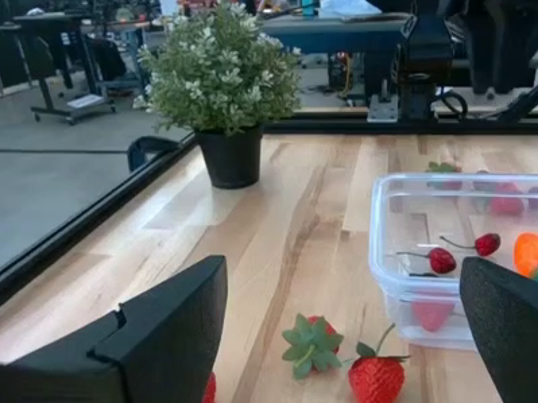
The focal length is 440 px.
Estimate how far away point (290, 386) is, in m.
0.280
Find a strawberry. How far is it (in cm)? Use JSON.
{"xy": [375, 375], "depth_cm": 25.5}
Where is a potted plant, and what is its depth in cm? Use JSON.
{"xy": [223, 68], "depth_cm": 46.2}
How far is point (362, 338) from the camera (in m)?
0.315
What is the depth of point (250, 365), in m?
0.297
